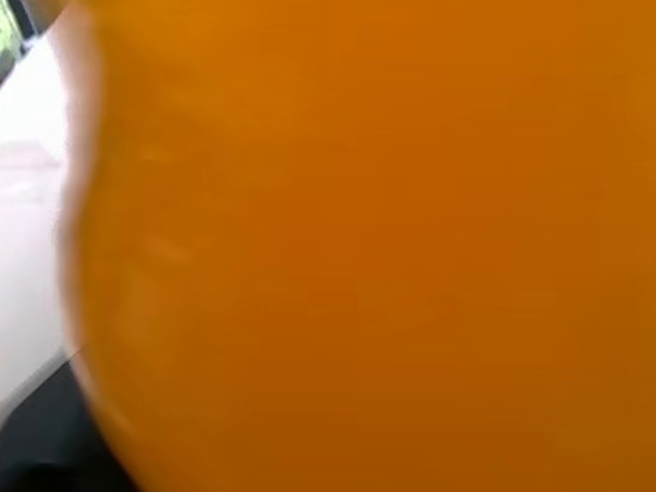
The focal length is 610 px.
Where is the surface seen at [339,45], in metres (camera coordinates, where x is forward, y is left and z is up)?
(0.058, -0.001, 0.019)

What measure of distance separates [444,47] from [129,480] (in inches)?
2.17

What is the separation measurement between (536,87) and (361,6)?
18 millimetres

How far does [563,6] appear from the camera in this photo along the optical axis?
5.9 cm

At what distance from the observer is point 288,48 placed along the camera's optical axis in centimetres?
6.1

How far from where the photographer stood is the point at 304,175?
0.052 metres

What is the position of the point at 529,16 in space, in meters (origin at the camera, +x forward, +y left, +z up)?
(0.058, -0.020, 0.022)

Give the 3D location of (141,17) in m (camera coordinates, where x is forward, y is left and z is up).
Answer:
(0.083, 0.025, 0.031)

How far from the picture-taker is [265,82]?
0.060 m

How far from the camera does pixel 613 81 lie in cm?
6.0

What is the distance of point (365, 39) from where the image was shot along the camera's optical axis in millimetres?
57

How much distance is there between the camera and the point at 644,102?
0.203 feet

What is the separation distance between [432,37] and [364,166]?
0.049ft

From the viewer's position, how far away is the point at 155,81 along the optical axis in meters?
0.080

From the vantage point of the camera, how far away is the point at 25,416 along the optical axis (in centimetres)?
6.6
